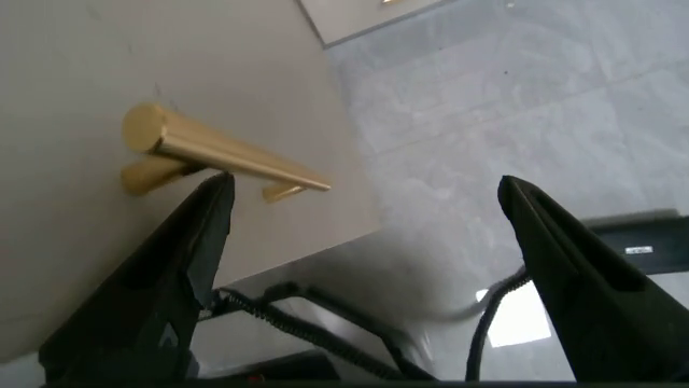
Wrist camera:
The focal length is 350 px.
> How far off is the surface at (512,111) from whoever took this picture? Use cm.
75.8
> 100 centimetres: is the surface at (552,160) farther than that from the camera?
no
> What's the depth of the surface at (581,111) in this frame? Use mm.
727
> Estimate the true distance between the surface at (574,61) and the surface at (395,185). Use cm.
45.4
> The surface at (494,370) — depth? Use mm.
731
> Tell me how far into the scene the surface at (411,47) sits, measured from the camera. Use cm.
81.7
